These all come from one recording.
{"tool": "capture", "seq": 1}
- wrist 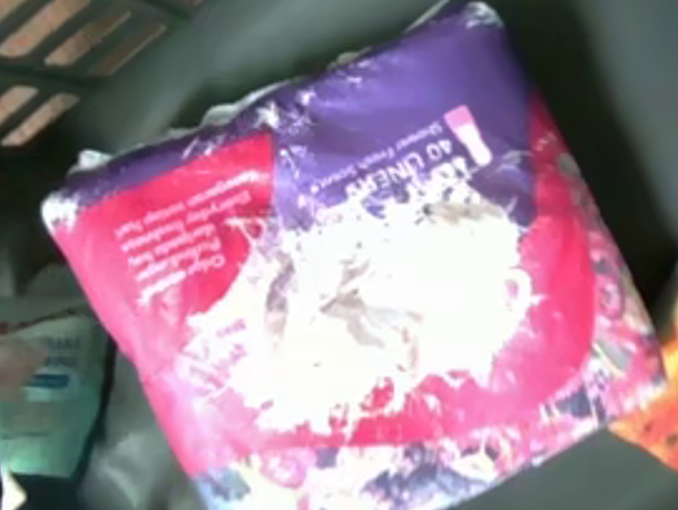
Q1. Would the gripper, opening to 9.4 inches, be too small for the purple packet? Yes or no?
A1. No.

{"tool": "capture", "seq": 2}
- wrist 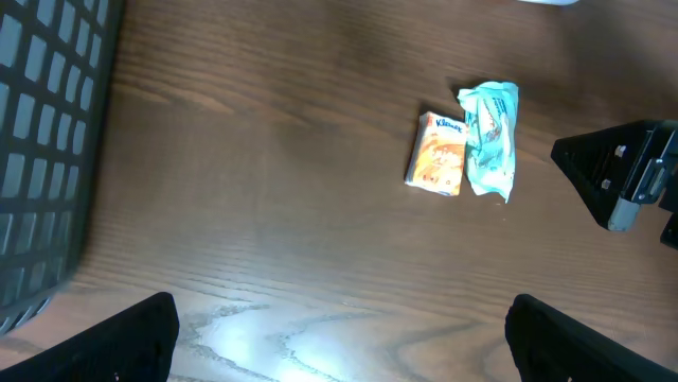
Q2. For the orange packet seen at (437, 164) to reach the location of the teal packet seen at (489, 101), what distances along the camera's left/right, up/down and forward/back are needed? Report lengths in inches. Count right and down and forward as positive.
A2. 2.1, -2.4, 0.2

